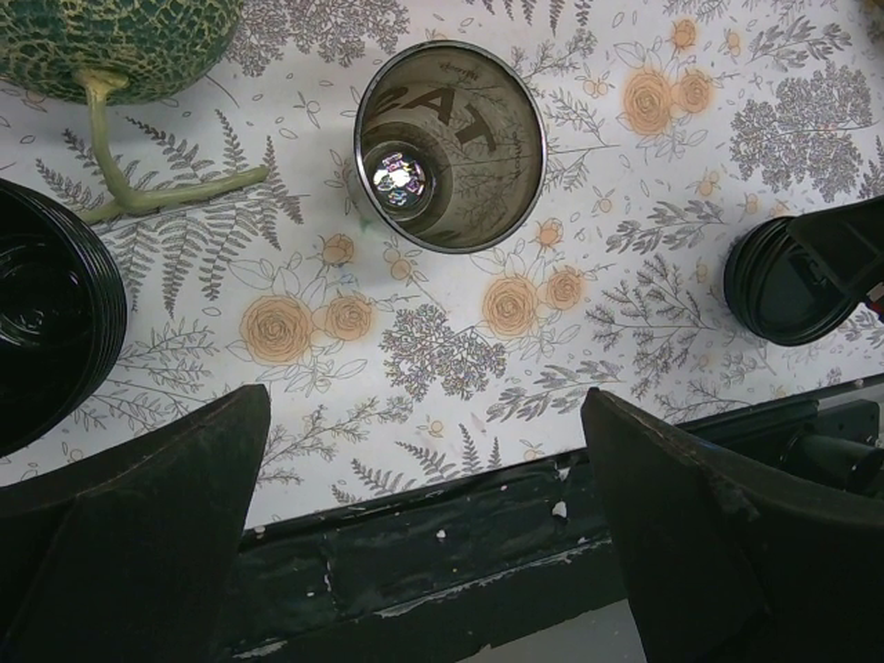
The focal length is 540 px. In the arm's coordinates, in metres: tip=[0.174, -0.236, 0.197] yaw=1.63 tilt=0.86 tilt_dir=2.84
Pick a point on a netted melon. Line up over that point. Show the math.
Netted melon: at (97, 54)
Spot straight below the gripper: (312, 341)
Offset right in the image ≈ -0.090 m
Offset up in the image ≈ 0.111 m
Image right, in the arm's axes = (cos(yaw), sin(yaw)) = (cos(1.63), sin(1.63)) = (-0.059, 0.998)
Image up, in the arm's axes = (-sin(yaw), cos(yaw)) = (-0.998, -0.059)
Move = offset right · image right + offset up · image up = -0.090 · (-0.059, 0.998) + 0.111 · (-0.998, -0.059) = (-0.105, -0.096) m
New position = tip + move = (0.174, -0.236) + (-0.105, -0.096) = (0.069, -0.332) m
Length of the move = √((-0.105)² + (-0.096)²) = 0.142 m
Lined up already (within 0.02 m)? 0.142 ≥ 0.02, so no
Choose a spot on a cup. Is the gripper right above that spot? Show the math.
Cup: at (449, 141)
Spot straight below the gripper: (312, 341)
Offset right in the image ≈ 0.073 m
Offset up in the image ≈ 0.114 m
Image right, in the arm's axes = (cos(yaw), sin(yaw)) = (cos(1.63), sin(1.63)) = (-0.059, 0.998)
Image up, in the arm's axes = (-sin(yaw), cos(yaw)) = (-0.998, -0.059)
Move = offset right · image right + offset up · image up = 0.073 · (-0.059, 0.998) + 0.114 · (-0.998, -0.059) = (-0.118, 0.066) m
New position = tip + move = (0.174, -0.236) + (-0.118, 0.066) = (0.056, -0.170) m
Length of the move = √((-0.118)² + 0.066²) = 0.135 m
Lined up (within 0.02 m)? 0.135 ≥ 0.02, so no
